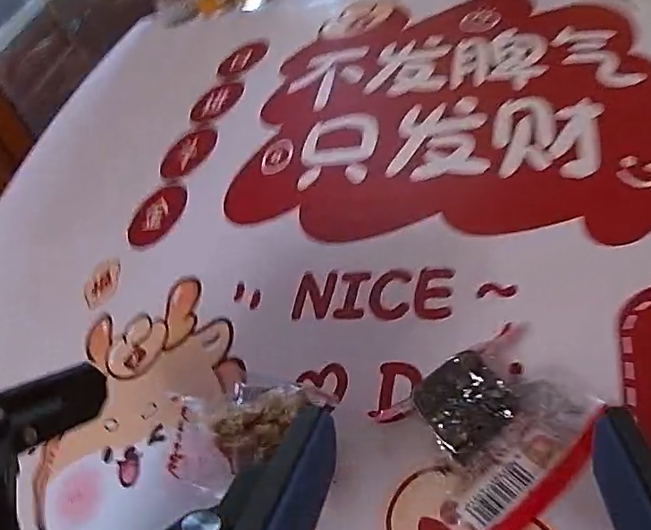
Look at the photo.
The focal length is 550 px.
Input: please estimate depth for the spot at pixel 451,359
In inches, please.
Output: 10.2 inches
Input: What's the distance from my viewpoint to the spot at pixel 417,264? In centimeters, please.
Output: 30.0 centimeters
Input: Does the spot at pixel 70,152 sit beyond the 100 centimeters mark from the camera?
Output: no
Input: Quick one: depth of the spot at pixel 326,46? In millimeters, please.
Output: 482 millimeters
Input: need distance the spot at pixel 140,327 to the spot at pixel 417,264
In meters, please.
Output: 0.189 meters
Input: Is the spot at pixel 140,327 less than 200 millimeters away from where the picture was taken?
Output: no
